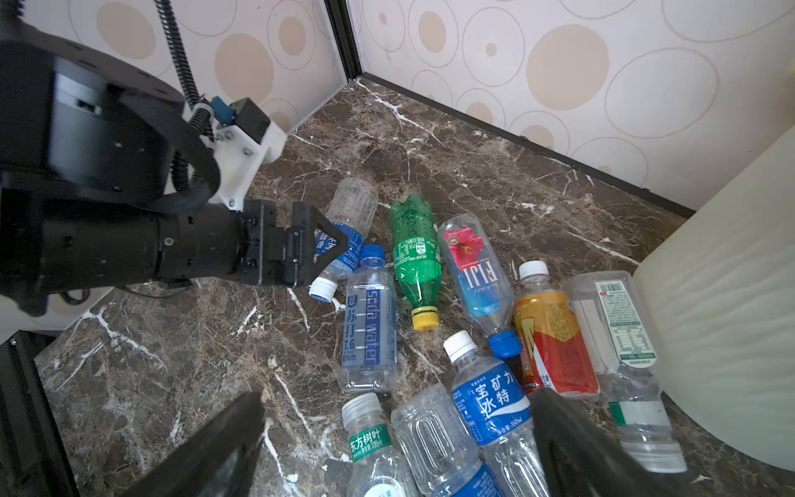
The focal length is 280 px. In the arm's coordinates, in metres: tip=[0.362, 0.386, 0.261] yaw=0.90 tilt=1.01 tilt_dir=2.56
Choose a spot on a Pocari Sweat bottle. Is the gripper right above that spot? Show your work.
Pocari Sweat bottle: pixel (354, 202)
Going straight down, the gripper lands at: (424, 416)
Error right in the picture ≈ -0.079 m
Error up in the picture ≈ 0.233 m
Picture right, in the arm's axes = (cos(yaw), sin(yaw)) = (cos(0.90), sin(0.90)) = (0.622, 0.783)
Picture up, in the arm's axes = (-sin(yaw), cos(yaw)) = (-0.783, 0.622)
Move = error right × picture right + error up × picture up = -0.079 × (0.622, 0.783) + 0.233 × (-0.783, 0.622) = (-0.232, 0.083) m
New position = tip + move = (0.362, 0.386) + (-0.232, 0.083) = (0.130, 0.469) m
Length of the move = √((-0.232)² + 0.083²) = 0.246 m
Lined up (within 0.02 m)? 0.246 ≥ 0.02, so no
